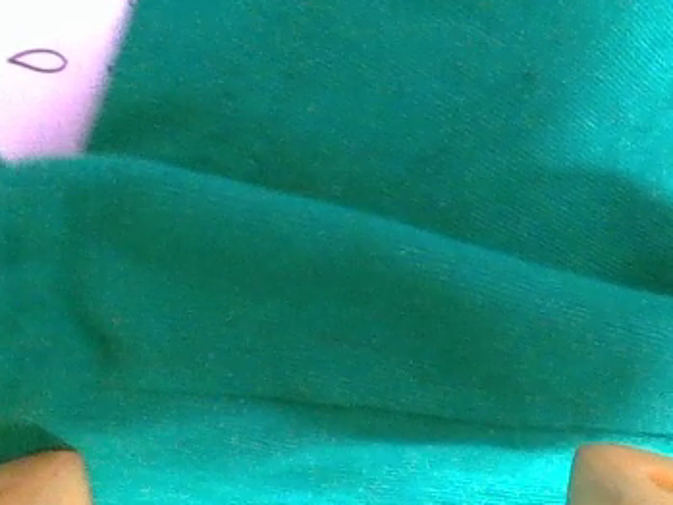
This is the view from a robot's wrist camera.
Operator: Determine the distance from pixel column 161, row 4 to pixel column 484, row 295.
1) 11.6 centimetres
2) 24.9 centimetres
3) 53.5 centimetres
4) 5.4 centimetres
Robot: 4) 5.4 centimetres
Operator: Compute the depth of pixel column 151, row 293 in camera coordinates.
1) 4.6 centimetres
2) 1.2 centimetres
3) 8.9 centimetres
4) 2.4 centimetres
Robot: 3) 8.9 centimetres
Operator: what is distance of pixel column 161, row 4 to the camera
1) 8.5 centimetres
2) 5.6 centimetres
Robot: 1) 8.5 centimetres
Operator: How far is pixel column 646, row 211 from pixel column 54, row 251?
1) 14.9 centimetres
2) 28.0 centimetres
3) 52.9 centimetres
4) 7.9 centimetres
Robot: 4) 7.9 centimetres
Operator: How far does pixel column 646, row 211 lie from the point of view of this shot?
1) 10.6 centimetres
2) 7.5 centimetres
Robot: 1) 10.6 centimetres
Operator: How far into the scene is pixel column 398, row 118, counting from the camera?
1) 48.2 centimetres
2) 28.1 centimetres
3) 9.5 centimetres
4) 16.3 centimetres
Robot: 3) 9.5 centimetres
